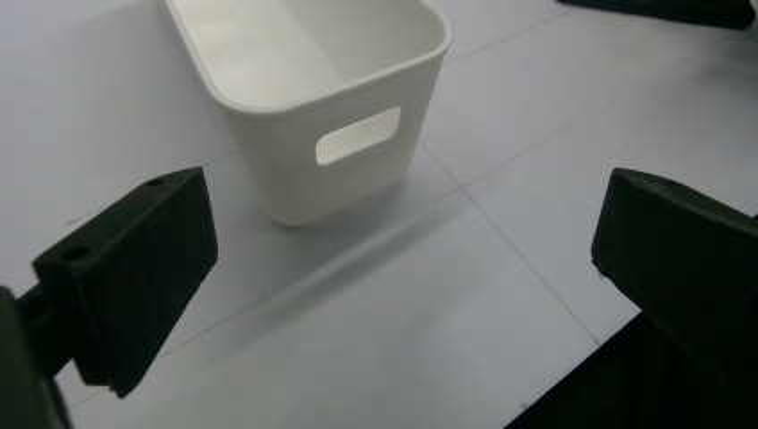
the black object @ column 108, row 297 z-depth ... 7.2 cm.
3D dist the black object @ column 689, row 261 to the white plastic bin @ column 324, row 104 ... 11.1 cm.
